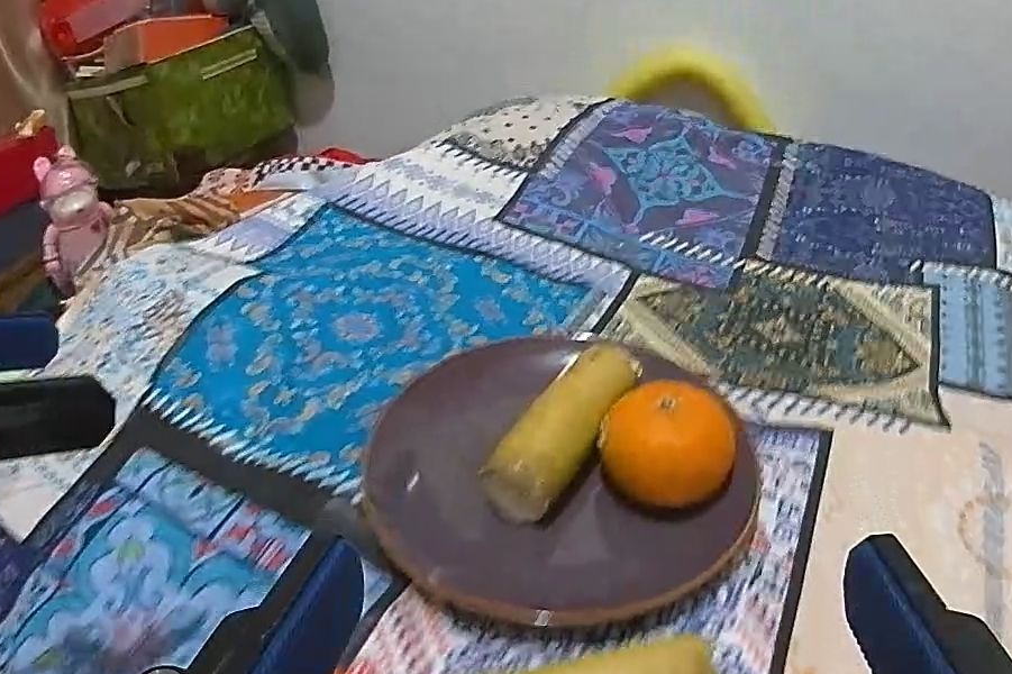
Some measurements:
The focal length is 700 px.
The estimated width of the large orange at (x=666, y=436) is 63 mm.
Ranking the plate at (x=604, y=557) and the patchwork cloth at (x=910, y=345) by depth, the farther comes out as the patchwork cloth.
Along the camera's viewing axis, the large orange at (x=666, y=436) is 315 mm out.
